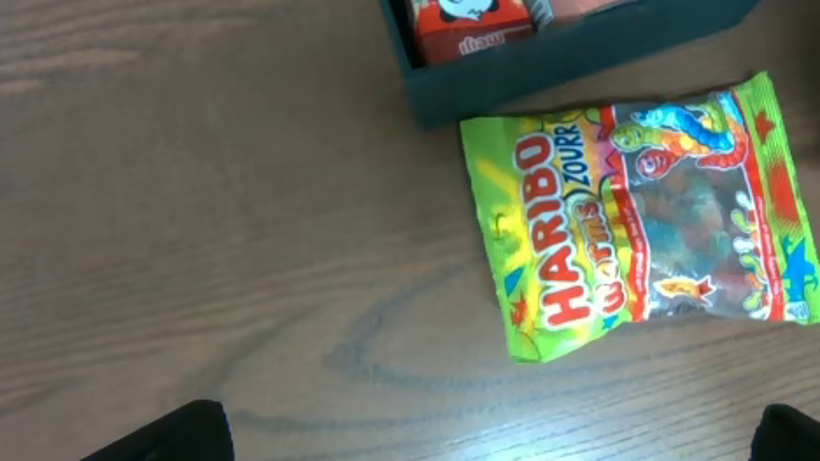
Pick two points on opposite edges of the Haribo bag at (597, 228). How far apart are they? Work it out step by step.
True size ≈ 17.5 cm
Opposite edges: (485, 246), (798, 197)
Size in the image = √((798 − 485)² + (246 − 197)²) = 317 px
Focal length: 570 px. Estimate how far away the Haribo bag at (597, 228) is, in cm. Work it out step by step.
Depth = focal length × true size / size in the image = 570 × 17.5 / 317 = 31.5 cm
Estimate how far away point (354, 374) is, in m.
0.325
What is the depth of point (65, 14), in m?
0.354
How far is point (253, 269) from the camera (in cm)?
33.3
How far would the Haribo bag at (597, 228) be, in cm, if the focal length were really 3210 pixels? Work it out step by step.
Depth = focal length × true size / size in the image = 3210 × 17.5 / 317 = 177.2 cm
